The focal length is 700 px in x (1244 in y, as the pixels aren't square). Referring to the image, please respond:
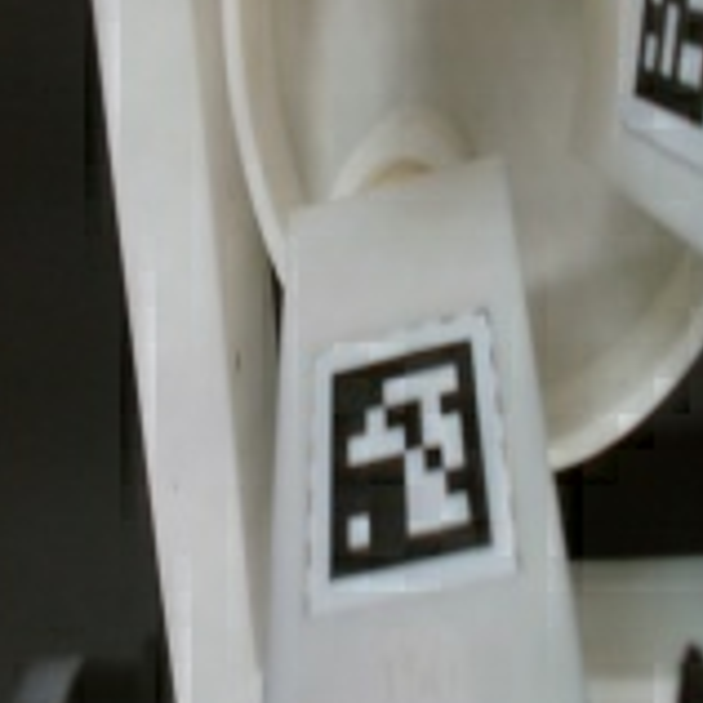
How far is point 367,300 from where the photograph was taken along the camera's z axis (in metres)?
0.102

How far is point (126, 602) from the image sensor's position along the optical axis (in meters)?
0.194

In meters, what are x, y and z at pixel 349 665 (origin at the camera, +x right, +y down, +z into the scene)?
(0.000, 0.020, 0.078)

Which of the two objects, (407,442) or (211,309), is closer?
(407,442)

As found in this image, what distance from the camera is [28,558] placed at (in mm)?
200

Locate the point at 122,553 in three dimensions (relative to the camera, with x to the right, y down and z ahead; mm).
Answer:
(-62, 31, 192)

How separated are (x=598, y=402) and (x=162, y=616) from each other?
0.121 metres

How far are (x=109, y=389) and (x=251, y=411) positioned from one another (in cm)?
5.2

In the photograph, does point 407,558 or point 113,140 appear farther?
point 113,140

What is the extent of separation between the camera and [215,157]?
141 mm

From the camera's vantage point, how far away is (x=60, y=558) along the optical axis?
0.197 m

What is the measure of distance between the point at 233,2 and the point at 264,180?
19 mm

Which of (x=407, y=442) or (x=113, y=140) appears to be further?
(x=113, y=140)

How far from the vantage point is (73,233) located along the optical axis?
0.181 meters

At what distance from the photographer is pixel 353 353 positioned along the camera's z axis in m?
0.098

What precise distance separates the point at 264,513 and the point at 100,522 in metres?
0.058

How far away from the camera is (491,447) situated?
0.086 m

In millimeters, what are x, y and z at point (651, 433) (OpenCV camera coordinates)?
(67, 10, 154)

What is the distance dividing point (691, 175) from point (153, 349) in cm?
10.4

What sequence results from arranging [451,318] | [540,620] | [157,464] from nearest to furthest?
[540,620]
[451,318]
[157,464]

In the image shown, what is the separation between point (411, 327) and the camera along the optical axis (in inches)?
3.85

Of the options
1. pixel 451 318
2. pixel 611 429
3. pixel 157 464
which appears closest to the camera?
pixel 451 318
